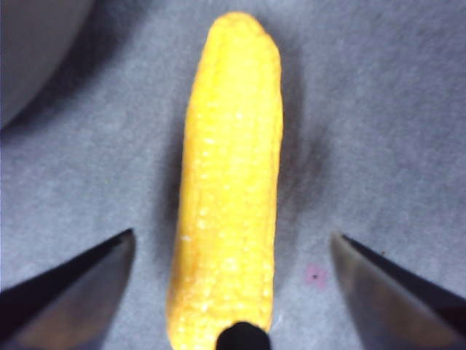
Lining my fingers up with the yellow corn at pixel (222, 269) takes a sideways move of 7 mm to the left.
